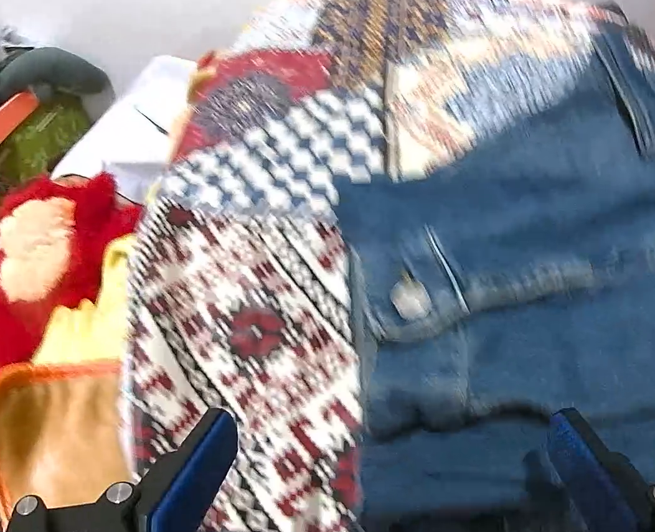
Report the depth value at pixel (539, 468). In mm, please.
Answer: The camera is 125 millimeters from pixel (539, 468).
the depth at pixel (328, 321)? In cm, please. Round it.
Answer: Depth: 25 centimeters.
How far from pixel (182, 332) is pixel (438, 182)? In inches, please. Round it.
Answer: Straight line: 8 inches.
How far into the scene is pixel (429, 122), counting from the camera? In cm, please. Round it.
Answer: I'd estimate 29 centimeters.
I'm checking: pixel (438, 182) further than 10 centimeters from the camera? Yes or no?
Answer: Yes
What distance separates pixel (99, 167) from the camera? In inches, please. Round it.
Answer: It's roughly 20 inches from the lens.
